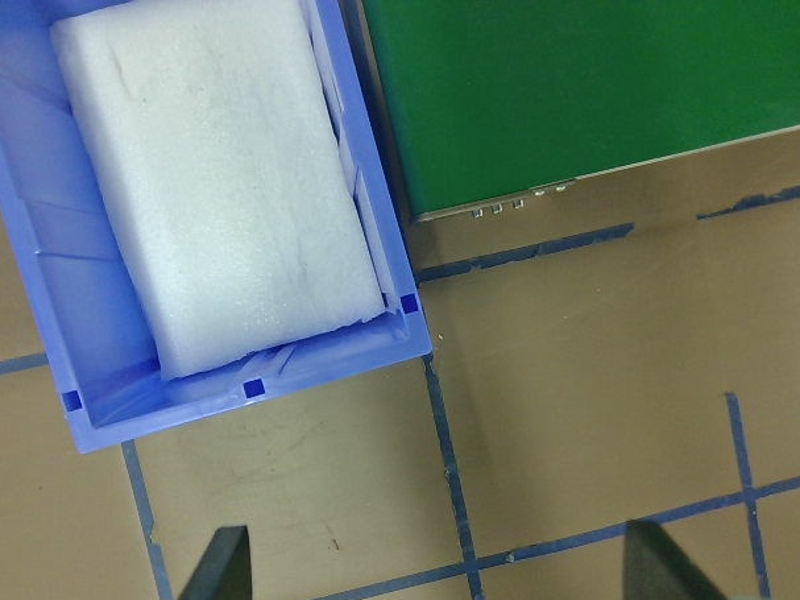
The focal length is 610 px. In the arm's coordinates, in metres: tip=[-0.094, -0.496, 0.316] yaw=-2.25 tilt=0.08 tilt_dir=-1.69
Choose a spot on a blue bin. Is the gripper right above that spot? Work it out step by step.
Blue bin: pixel (88, 315)
Where the gripper would land: (373, 367)
Error right in the image ≈ -0.173 m
Error up in the image ≈ 0.048 m
Image right, in the arm's axes = (cos(yaw), sin(yaw)) = (cos(-2.25), sin(-2.25)) = (-0.628, -0.778)
Image up, in the arm's axes = (-sin(yaw), cos(yaw)) = (0.778, -0.628)
Move = error right * image right + error up * image up = -0.173 * (-0.628, -0.778) + 0.048 * (0.778, -0.628) = (0.146, 0.104) m
Goal = tip + move = (-0.094, -0.496) + (0.146, 0.104) = (0.052, -0.392) m
Length of the move = sqrt(0.146^2 + 0.104^2) = 0.179 m
Lined up (within 0.02 m)? 0.179 >= 0.02, so no
